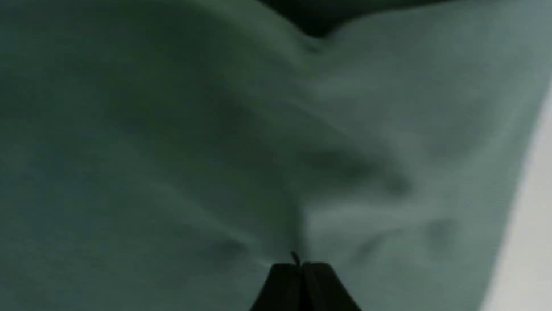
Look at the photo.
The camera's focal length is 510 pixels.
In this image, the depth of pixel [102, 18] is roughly 162mm.
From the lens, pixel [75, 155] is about 168mm away.
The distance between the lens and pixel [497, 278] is 167mm.
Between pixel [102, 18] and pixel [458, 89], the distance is 112mm.
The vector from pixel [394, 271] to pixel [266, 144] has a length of 59mm.
